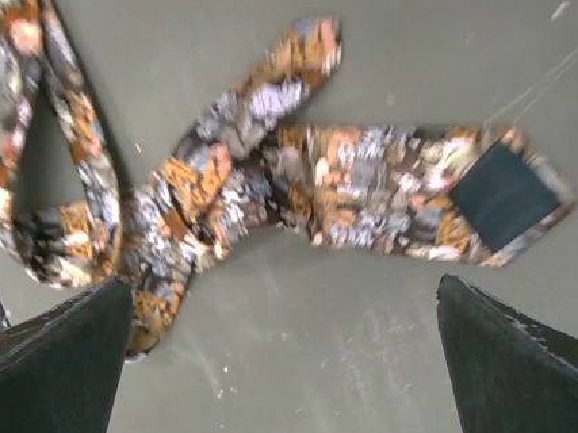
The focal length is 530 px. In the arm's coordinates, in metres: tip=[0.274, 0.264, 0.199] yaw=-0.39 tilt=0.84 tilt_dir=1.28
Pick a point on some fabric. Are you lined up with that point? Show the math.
Fabric: at (440, 192)
Going straight down, the gripper lands at: (320, 239)
Error right in the image ≈ 0.071 m
Error up in the image ≈ 0.029 m
Image right, in the arm's axes = (cos(yaw), sin(yaw)) = (cos(-0.39), sin(-0.39)) = (0.925, -0.380)
Image up, in the arm's axes = (-sin(yaw), cos(yaw)) = (0.380, 0.925)
Move = error right · image right + error up · image up = 0.071 · (0.925, -0.380) + 0.029 · (0.380, 0.925) = (0.077, 0.000) m
Goal = tip + move = (0.274, 0.264) + (0.077, 0.000) = (0.351, 0.264) m
Length of the move = √(0.077² + 0.000²) = 0.077 m
Lined up (within 0.02 m)? 0.077 ≥ 0.02, so no
